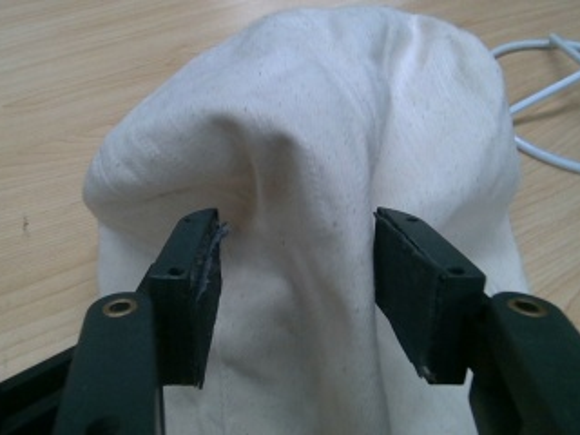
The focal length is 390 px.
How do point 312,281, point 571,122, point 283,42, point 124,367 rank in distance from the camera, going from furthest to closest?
point 571,122 → point 283,42 → point 312,281 → point 124,367

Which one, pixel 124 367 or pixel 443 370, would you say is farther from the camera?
pixel 443 370

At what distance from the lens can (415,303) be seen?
80mm

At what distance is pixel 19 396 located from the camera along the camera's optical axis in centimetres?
5.8

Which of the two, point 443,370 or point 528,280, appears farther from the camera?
point 528,280

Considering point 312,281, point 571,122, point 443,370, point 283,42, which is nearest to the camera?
point 443,370

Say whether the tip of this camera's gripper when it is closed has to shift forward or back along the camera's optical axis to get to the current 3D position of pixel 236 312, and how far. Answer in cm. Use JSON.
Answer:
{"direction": "forward", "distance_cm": 2.2}

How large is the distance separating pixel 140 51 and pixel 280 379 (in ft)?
0.956

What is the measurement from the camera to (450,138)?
0.138m

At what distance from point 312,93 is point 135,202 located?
0.204 ft

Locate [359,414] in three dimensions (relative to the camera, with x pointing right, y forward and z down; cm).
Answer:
(1.6, 9.5, 4.7)

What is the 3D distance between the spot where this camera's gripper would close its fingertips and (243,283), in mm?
22

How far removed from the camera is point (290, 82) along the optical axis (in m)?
0.107

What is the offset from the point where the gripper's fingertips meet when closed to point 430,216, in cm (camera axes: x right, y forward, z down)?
(4.0, 0.0, -0.8)

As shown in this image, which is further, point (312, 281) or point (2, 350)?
point (2, 350)

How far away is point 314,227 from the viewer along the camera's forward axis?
91mm

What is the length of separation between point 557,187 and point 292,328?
20.1 cm

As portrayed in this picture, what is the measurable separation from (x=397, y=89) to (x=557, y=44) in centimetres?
24.7

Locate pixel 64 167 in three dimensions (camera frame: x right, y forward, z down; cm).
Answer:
(-14.6, 24.3, -3.2)

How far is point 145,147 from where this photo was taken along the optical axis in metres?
0.115

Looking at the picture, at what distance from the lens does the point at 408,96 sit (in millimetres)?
144

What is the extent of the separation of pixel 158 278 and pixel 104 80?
0.913ft

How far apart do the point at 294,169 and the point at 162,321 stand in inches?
1.84

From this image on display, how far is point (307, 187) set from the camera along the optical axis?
0.308 feet

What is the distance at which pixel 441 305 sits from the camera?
74 mm

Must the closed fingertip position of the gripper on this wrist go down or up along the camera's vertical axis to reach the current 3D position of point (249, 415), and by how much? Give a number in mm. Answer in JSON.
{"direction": "down", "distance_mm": 60}

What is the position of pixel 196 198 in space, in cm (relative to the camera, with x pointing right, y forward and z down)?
(-2.7, 11.1, -0.5)
